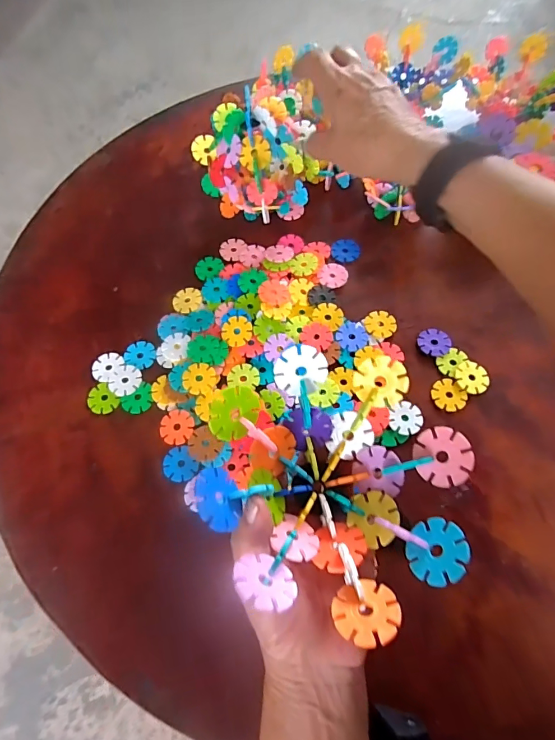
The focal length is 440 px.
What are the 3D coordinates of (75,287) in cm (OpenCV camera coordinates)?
(-21.9, -9.0, 47.2)

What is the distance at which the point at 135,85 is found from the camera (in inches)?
57.12

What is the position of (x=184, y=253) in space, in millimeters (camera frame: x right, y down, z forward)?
(-105, -132, 492)

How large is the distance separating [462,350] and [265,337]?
0.195 m

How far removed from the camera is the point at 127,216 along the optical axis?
0.519 meters

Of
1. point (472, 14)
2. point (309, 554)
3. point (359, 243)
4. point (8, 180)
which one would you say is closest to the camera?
point (309, 554)

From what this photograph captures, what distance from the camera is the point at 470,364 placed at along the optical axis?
1.366 feet

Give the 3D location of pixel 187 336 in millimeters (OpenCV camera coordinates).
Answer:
(-91, -34, 439)

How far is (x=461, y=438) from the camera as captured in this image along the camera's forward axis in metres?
0.241

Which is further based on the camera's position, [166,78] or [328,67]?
[166,78]

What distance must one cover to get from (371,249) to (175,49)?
149.0cm

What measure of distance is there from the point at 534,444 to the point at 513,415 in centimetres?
3.0

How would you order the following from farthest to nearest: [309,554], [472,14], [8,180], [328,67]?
[472,14]
[8,180]
[328,67]
[309,554]

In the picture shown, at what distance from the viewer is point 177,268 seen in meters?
0.483

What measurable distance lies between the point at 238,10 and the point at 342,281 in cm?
169.4

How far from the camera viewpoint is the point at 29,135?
52.70 inches

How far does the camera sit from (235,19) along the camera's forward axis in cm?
158.8

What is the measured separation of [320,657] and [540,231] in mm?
271

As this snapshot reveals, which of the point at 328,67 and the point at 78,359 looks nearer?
the point at 328,67

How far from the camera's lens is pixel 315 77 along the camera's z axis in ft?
1.074

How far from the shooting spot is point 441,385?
0.410 metres

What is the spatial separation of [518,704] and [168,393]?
1.173ft
